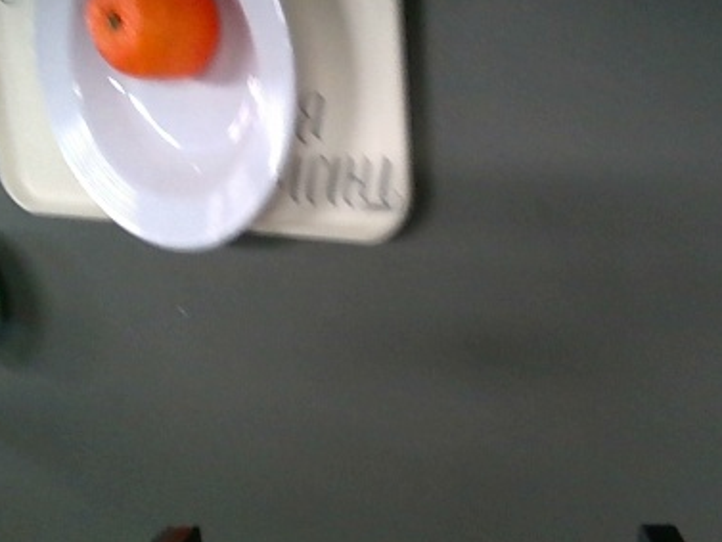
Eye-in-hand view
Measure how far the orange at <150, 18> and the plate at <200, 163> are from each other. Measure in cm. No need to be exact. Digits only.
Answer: 10
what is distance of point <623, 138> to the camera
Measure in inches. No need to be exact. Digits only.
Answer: 14
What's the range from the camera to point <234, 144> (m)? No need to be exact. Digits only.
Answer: 0.49
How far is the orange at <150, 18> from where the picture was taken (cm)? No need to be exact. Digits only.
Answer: 44
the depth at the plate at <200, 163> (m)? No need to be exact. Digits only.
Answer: 0.51
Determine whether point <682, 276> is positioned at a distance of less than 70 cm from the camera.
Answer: yep
